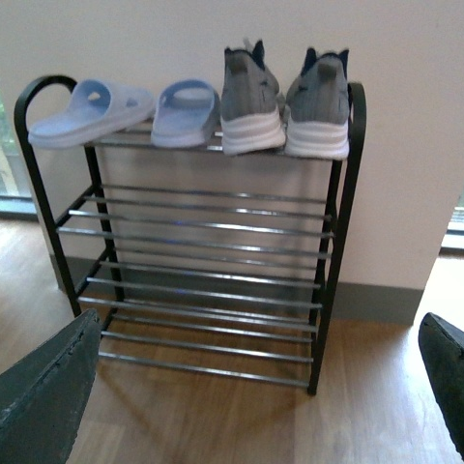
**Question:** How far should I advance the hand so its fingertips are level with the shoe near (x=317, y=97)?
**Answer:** 413 millimeters

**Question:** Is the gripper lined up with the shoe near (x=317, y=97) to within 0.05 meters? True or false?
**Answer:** false

